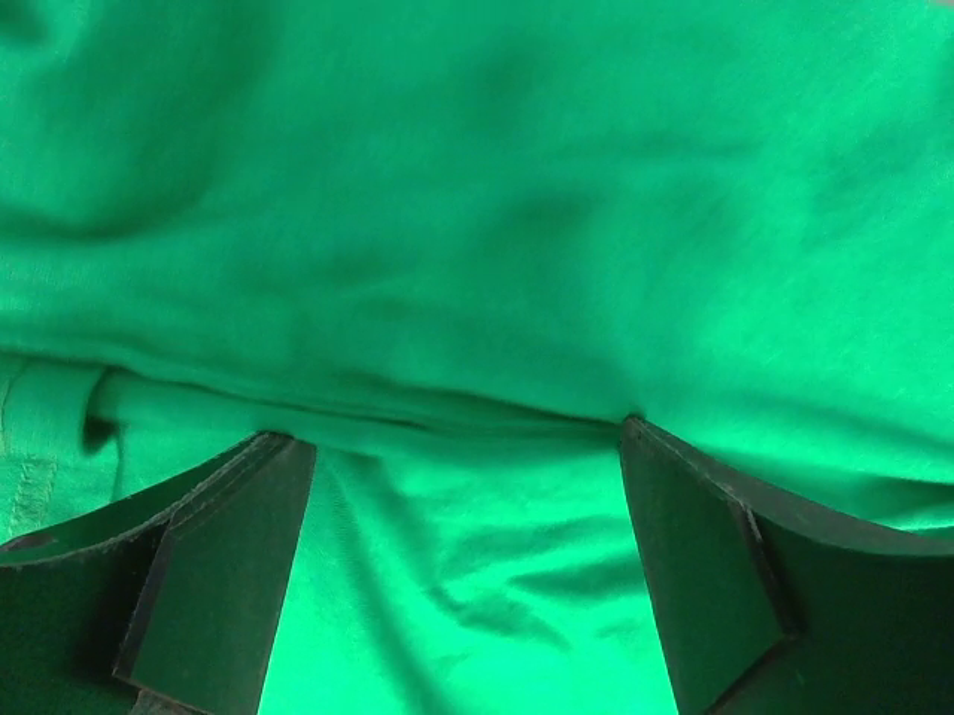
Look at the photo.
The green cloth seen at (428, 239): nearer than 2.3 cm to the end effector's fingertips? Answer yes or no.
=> no
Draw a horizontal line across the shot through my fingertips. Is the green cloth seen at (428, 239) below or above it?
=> above
